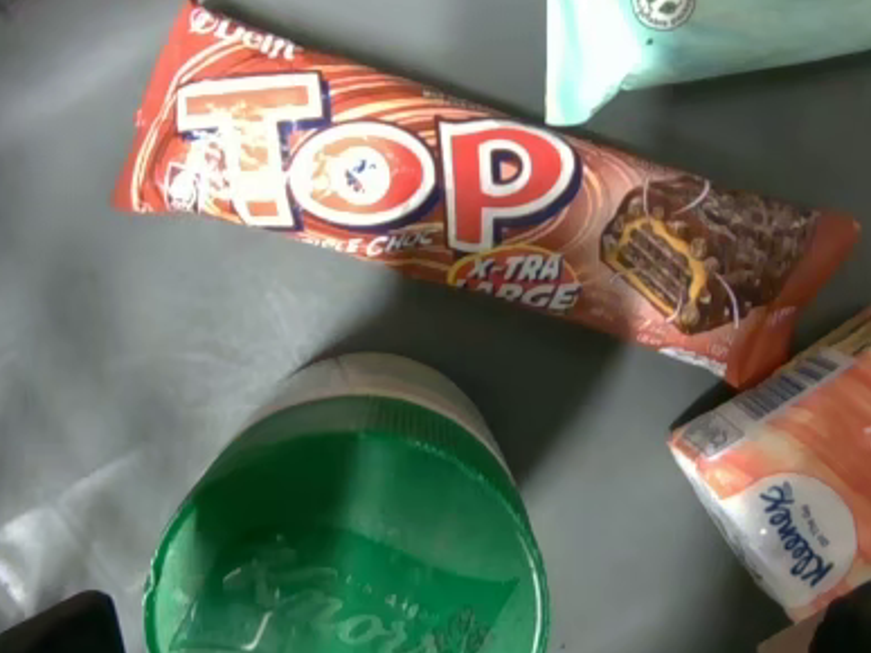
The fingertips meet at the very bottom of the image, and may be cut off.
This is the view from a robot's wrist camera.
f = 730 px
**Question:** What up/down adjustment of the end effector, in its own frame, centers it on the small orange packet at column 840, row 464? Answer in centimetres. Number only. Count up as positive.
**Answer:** -2.5

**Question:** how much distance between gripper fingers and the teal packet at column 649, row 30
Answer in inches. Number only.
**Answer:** 5.6

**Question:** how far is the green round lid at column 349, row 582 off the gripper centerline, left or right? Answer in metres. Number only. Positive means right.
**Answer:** -0.017

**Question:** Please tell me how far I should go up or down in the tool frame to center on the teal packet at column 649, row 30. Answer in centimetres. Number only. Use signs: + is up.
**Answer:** +7.1

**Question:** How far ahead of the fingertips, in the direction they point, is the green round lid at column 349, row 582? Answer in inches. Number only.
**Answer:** 0.8

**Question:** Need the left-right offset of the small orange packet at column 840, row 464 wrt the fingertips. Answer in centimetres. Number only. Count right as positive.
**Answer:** +9.3

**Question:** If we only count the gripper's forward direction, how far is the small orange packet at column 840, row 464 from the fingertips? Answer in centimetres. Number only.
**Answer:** 8.1

